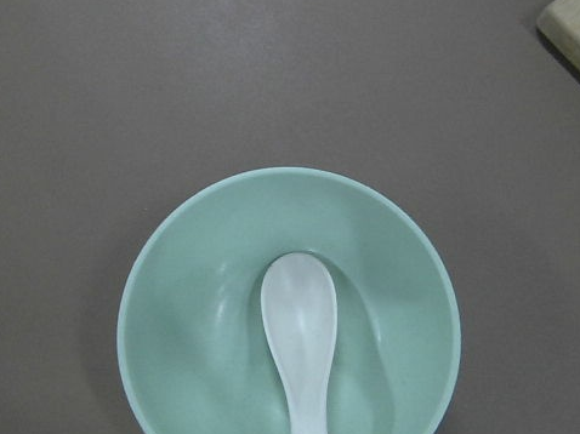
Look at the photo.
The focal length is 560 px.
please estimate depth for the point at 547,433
Depth: 10.4 in.
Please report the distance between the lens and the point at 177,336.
The camera is 9.9 in from the point at 177,336.
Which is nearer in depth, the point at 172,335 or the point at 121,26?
The closer one is the point at 172,335.
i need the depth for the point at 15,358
The point at 15,358 sits about 10.8 in away.
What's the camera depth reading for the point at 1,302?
11.1 in from the camera.
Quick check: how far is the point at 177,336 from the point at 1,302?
It comes to 3.8 in.
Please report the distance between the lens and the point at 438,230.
Maybe 11.5 in.
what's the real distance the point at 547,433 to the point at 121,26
My estimate is 12.2 in.
